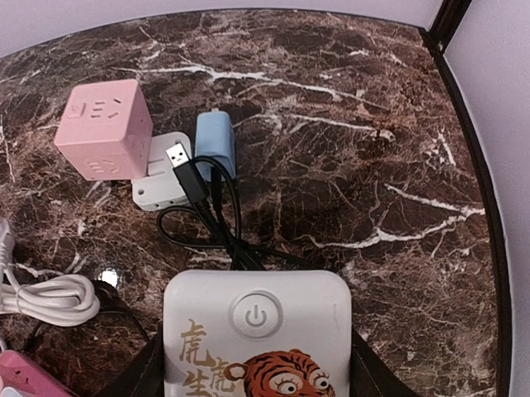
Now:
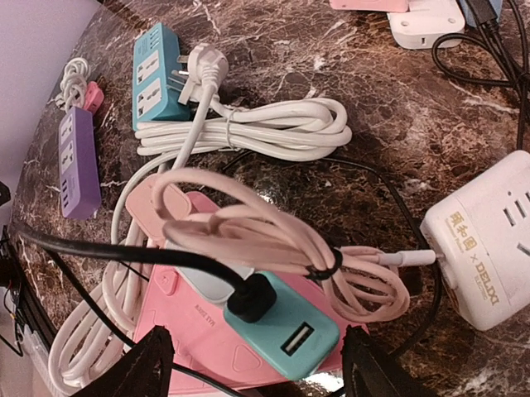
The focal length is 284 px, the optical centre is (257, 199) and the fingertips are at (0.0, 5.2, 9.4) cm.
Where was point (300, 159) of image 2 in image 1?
[70, 325]
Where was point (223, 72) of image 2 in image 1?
[9, 247]
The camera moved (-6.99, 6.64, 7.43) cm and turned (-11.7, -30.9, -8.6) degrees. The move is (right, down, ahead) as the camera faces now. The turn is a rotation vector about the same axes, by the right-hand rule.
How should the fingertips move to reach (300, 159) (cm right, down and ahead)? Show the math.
In image 1: (70, 325)
Lens distortion: too large to triangulate
Estimated depth ~ 17.0 cm
Right of the camera = (x - centre x) * depth / focal length = (300 - 257) * 17.0 / 284 = 2.6 cm
Down from the camera = (y - centre y) * depth / focal length = (159 - 199) * 17.0 / 284 = -2.4 cm
From the fingertips = (right, down, depth) - fingertips = (2.6, -2.4, 17.0) - (0.0, 5.2, 9.4) = (2.6, -7.6, 7.6) cm
Between the fingers? no
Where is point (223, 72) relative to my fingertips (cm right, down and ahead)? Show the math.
In image 1: (9, 247)
Lens distortion: too large to triangulate
Estimated depth ~ 20.1 cm
Right of the camera ~ -2.6 cm
Down from the camera ~ -9.7 cm
From the fingertips = (right, down, depth) - fingertips = (-2.6, -9.7, 20.1) - (0.0, 5.2, 9.4) = (-2.6, -14.9, 10.7) cm
Between the fingers? no
